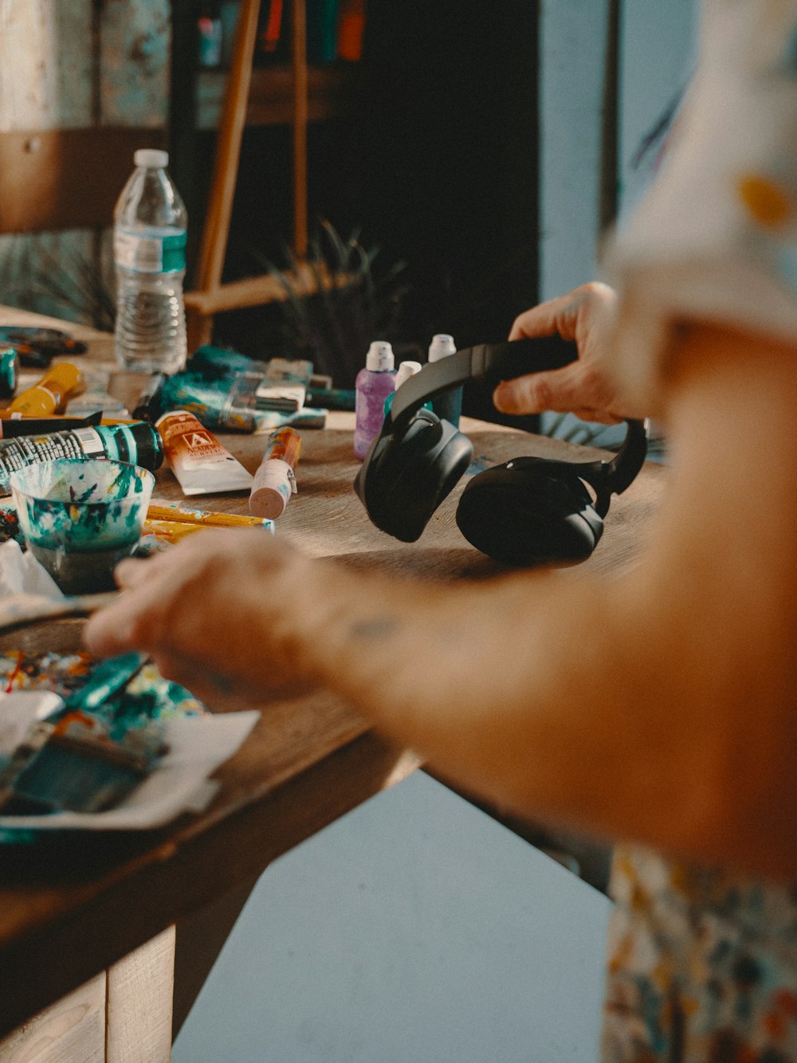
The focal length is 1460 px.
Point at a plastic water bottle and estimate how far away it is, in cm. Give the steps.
Pixel: (150, 269)
Edge pixels: (148, 148), (150, 371)
Size in the image = sqrt((150 - 148)^2 + (371 - 148)^2) = 223 px
Real size ≈ 20.2 cm
Distance = focal length * real size / size in the image = 1460 * 20.2 / 223 = 132.3 cm
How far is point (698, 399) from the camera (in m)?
0.568
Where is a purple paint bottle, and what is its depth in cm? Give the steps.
Pixel: (372, 394)
Edge pixels: (359, 457), (382, 341)
Size in the image = sqrt((382 - 359)^2 + (457 - 341)^2) = 118 px
Real size ≈ 9.0 cm
Distance = focal length * real size / size in the image = 1460 * 9.0 / 118 = 111.4 cm
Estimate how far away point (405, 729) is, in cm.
60.0
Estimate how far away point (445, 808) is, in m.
1.474
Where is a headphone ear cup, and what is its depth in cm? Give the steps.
Pixel: (531, 513)
Edge pixels: (458, 505), (602, 522)
Size in the image = sqrt((602 - 458)^2 + (522 - 505)^2) = 145 px
Real size ≈ 9.3 cm
Distance = focal length * real size / size in the image = 1460 * 9.3 / 145 = 93.6 cm
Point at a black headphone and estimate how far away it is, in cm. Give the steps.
Pixel: (500, 491)
Edge pixels: (378, 436), (618, 493)
Size in the image = sqrt((618 - 378)^2 + (493 - 436)^2) = 247 px
Real size ≈ 15.7 cm
Distance = focal length * real size / size in the image = 1460 * 15.7 / 247 = 92.8 cm
